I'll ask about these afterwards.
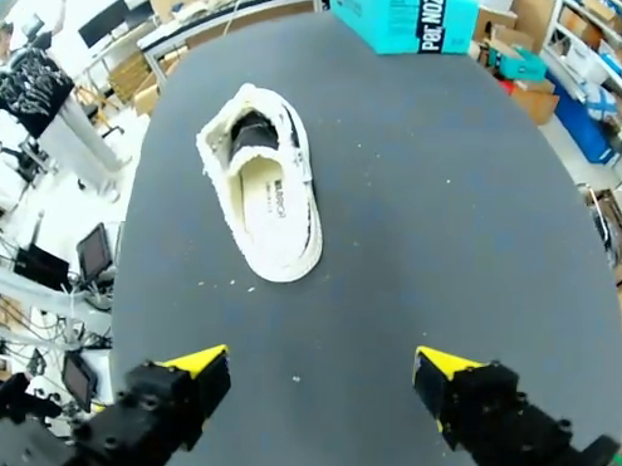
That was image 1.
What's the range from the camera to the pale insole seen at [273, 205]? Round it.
27 cm.
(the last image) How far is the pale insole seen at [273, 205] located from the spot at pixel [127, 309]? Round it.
23 cm.
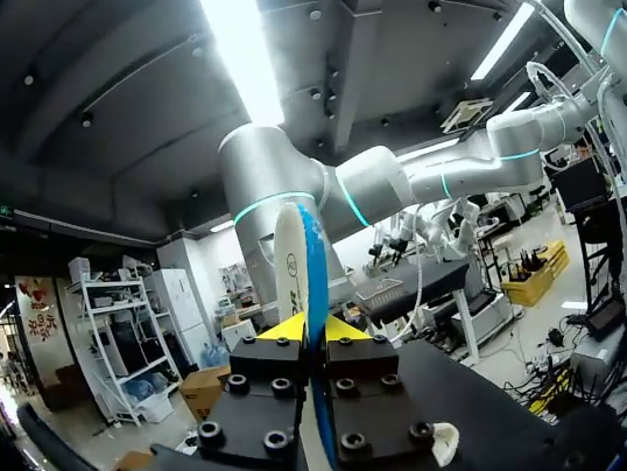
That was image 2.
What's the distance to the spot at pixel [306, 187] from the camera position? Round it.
27 cm.
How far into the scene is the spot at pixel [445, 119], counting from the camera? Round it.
441 cm.
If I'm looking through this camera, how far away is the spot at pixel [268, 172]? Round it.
25 cm.
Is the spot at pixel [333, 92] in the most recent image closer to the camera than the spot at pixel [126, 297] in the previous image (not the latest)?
No.
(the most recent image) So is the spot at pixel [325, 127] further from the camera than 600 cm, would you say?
No.
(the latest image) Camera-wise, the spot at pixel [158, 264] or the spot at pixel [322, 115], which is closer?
The spot at pixel [322, 115].
